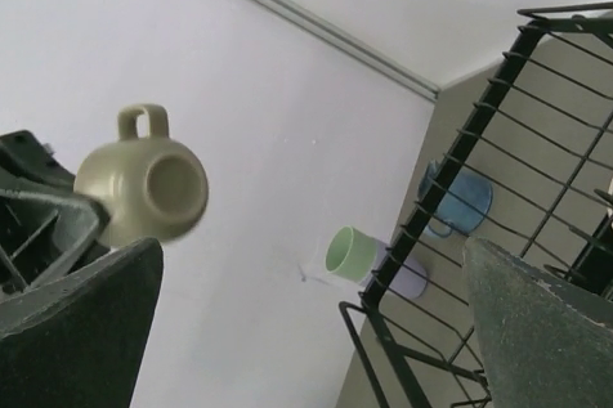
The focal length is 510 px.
Along the direction of approach, how far does the beige mug lie ahead of the tips, in centimetres? Tell me briefly. Roughly 9 cm.
How far left or right of the fingertips is the beige mug, in centimetres? Tell me briefly. For the beige mug: 9 cm left.
